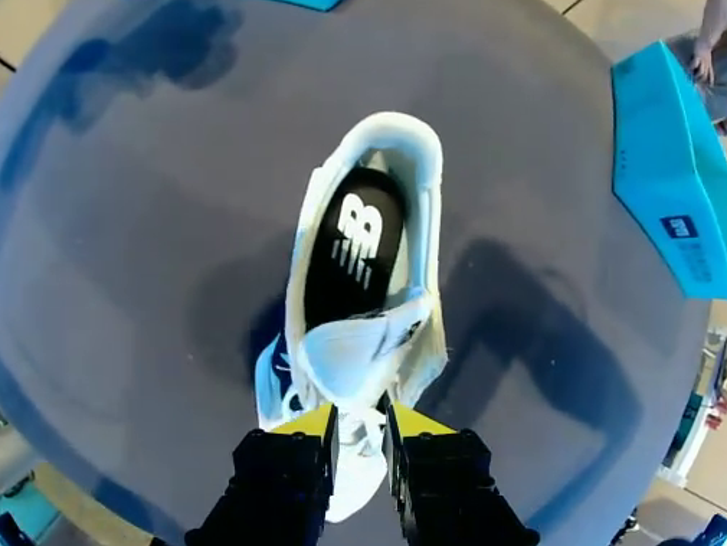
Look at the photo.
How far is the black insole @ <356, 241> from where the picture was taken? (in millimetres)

199

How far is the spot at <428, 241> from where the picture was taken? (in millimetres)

157

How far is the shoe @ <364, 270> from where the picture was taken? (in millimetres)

200

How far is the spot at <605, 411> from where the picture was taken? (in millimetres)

297

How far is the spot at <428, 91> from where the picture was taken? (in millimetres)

250

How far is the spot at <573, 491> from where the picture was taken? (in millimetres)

294

